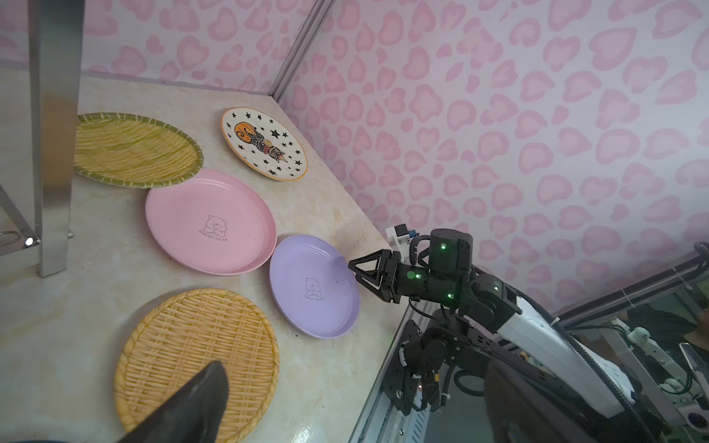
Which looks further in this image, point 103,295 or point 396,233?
point 396,233

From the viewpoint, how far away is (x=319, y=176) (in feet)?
2.483

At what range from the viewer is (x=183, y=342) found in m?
0.321

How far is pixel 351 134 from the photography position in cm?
83.0

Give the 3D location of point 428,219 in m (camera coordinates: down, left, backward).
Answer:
(-0.004, -0.223, -0.800)

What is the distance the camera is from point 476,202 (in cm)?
72.9

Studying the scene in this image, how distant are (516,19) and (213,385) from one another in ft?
2.619

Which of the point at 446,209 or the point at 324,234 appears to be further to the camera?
the point at 446,209

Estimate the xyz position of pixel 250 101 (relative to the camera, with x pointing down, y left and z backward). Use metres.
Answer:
(-0.311, 0.288, -0.738)

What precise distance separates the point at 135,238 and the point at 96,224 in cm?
4.4

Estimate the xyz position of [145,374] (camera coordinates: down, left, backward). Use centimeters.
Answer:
(15.3, 22.2, -27.8)

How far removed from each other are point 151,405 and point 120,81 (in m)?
0.541

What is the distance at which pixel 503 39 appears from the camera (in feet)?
1.997

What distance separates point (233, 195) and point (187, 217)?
9.8 centimetres

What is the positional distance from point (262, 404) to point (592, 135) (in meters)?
0.798

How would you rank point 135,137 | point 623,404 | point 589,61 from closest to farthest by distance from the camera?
1. point 623,404
2. point 135,137
3. point 589,61

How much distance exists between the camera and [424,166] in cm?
76.2

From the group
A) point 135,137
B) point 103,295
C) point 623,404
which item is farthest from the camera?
point 135,137

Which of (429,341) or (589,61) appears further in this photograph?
(589,61)

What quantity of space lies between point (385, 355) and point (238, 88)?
76.2cm

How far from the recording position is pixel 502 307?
40.8 centimetres

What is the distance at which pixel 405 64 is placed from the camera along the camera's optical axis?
0.709 meters

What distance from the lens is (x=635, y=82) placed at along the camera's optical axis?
539mm
